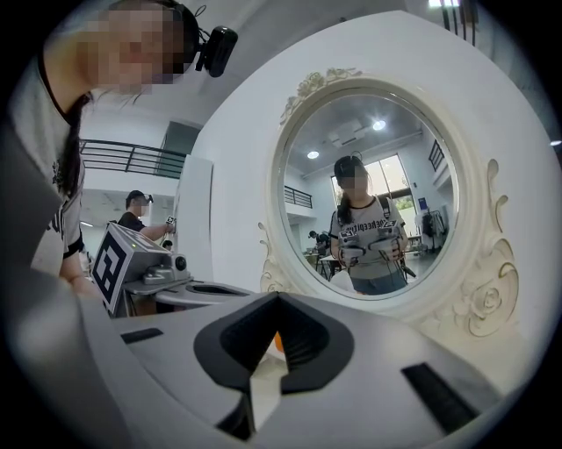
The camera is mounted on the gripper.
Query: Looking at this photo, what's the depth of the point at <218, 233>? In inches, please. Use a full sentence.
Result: The depth of the point at <218, 233> is 32.9 inches.
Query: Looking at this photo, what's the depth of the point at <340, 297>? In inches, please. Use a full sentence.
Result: The depth of the point at <340, 297> is 10.3 inches.
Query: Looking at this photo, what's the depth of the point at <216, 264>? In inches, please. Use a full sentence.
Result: The depth of the point at <216, 264> is 33.3 inches.
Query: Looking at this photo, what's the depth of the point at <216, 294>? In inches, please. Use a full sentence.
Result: The depth of the point at <216, 294> is 4.3 inches.
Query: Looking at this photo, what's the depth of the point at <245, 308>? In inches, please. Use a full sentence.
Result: The depth of the point at <245, 308> is 2.9 inches.
